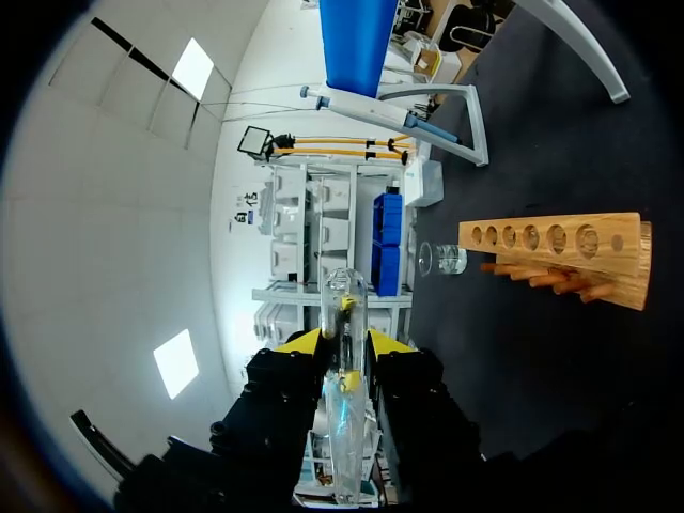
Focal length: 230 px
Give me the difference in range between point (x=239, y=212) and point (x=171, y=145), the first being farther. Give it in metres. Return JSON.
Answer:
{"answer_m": 0.88}
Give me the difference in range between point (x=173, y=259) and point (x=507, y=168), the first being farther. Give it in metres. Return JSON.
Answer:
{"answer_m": 1.48}
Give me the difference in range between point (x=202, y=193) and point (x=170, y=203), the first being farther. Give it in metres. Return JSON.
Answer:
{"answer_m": 0.53}
